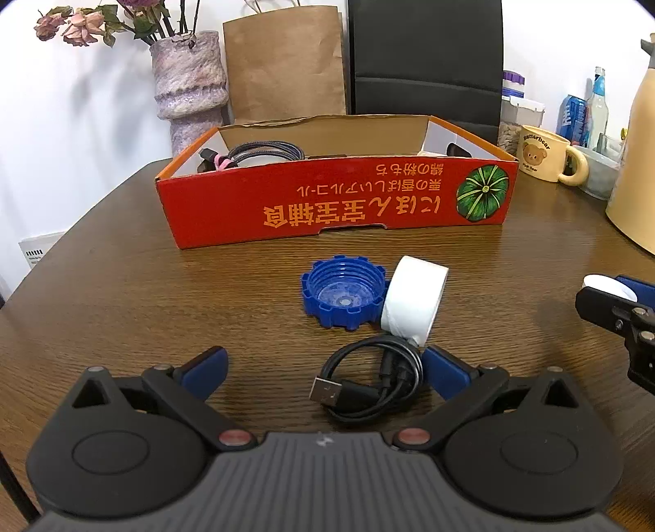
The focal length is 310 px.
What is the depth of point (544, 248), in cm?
24.1
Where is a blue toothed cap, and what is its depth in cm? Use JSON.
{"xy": [344, 297], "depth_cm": 18.4}
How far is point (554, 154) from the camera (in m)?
0.362
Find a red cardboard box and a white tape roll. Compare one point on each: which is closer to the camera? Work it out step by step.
Red cardboard box: at (336, 205), depth ≈ 24.4 cm
White tape roll: at (414, 305), depth ≈ 14.5 cm
Compare the depths: 14.5 < 24.4
Answer: white tape roll
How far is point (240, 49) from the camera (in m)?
0.409
